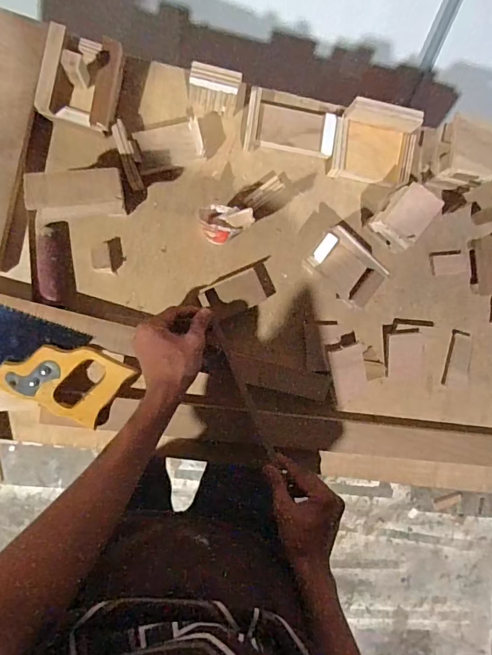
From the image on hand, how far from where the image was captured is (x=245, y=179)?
0.616 meters

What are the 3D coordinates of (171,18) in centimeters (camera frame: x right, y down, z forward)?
(-16.9, -70.6, 100.4)

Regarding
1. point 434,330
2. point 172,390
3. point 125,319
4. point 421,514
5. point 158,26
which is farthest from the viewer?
point 421,514

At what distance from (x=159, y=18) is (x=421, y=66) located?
24.33 inches

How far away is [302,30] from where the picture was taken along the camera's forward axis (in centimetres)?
102.4

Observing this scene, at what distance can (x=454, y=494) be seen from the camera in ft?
5.103

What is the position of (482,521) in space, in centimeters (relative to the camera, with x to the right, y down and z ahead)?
(84.8, 69.7, 157.8)

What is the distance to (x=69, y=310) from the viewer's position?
57.3 cm

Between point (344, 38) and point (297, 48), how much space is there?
0.364ft

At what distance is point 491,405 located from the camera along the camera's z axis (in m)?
0.683

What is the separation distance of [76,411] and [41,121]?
37.4 centimetres

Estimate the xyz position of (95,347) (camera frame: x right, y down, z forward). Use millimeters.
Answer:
(-193, 26, 565)

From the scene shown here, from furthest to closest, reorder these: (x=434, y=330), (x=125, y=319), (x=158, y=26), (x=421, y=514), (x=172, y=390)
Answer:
(x=421, y=514) > (x=158, y=26) > (x=434, y=330) > (x=125, y=319) > (x=172, y=390)

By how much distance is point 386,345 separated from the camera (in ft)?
2.111

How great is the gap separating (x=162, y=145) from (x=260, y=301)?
24.4cm

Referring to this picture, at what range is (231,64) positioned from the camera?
1074mm

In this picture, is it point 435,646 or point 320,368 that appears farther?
point 435,646

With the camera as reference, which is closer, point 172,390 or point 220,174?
point 172,390

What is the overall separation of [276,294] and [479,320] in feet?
1.043

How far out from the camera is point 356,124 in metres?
0.614

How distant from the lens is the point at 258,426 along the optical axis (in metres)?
0.592

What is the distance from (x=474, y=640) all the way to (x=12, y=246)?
1932mm

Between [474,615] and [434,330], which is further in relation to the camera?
[474,615]
